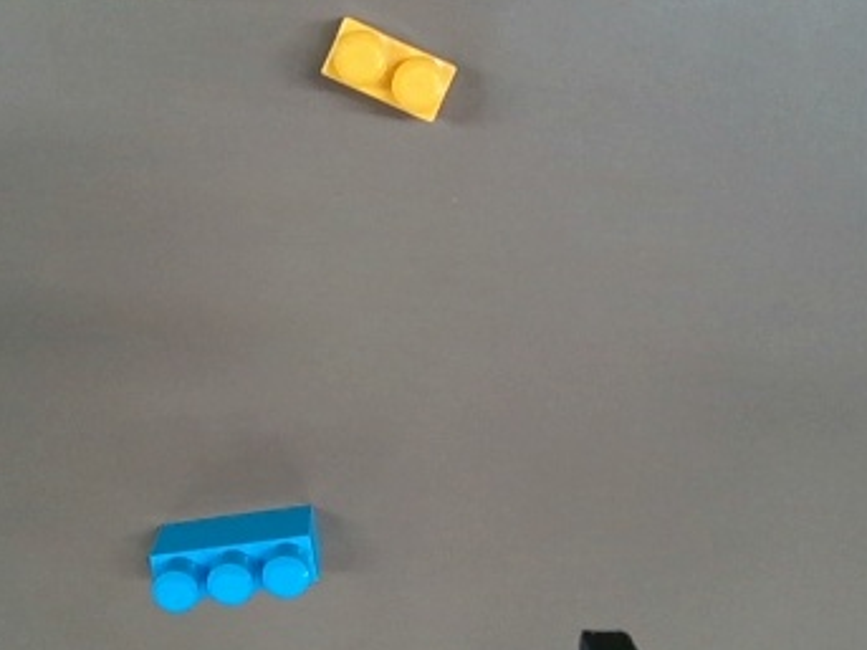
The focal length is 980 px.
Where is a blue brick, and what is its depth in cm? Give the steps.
Position in the image: (236, 555)
Endpoints: (151, 571), (319, 548)
Size in the image = √((319 − 151)² + (571 − 548)²) = 170 px
Physical size ≈ 9.6 cm
Depth = focal length × physical size / size in the image = 980 × 9.6 / 170 = 55.3 cm
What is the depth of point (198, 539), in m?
0.575
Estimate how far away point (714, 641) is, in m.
0.628
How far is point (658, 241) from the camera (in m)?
0.557
